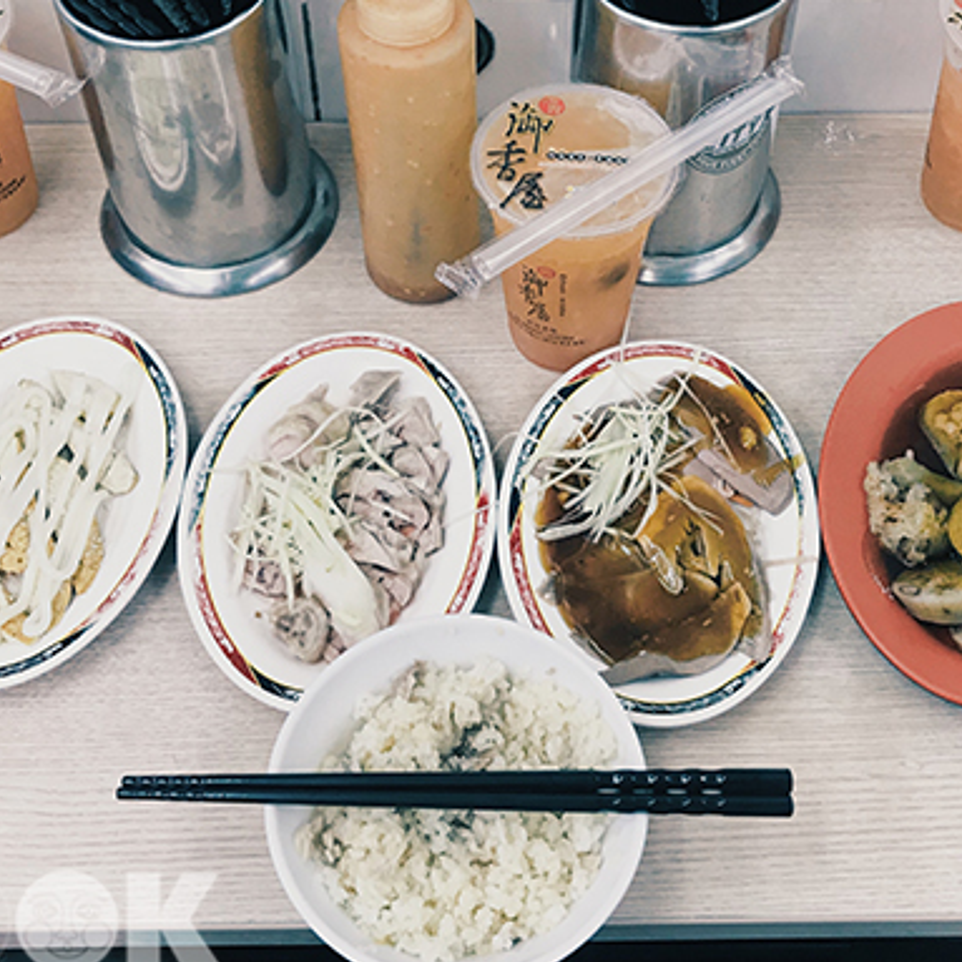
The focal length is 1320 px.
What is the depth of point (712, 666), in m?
0.499
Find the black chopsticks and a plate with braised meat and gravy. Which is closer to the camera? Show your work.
Black chopsticks: pixel (491, 789), depth ≈ 43.6 cm
Plate with braised meat and gravy: pixel (661, 528), depth ≈ 52.5 cm
Compare the depths: 43.6 < 52.5
Closer to the camera: black chopsticks
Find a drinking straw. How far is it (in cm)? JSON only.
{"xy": [621, 179], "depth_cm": 50.1}
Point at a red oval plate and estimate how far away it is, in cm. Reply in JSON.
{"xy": [895, 430], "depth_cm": 54.1}
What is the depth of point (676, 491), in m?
0.531
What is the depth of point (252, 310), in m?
0.610
